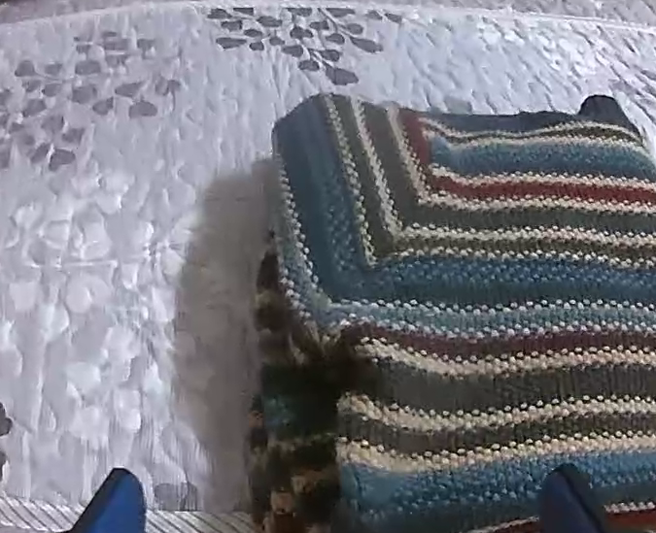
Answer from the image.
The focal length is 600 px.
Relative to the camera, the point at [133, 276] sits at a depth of 0.354 m.
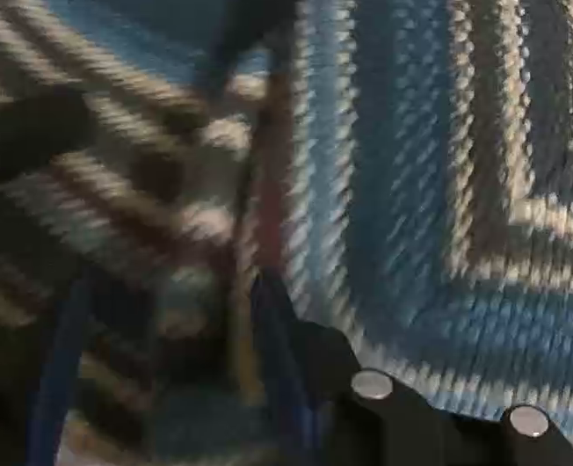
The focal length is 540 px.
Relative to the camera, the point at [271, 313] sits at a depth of 0.105 m.
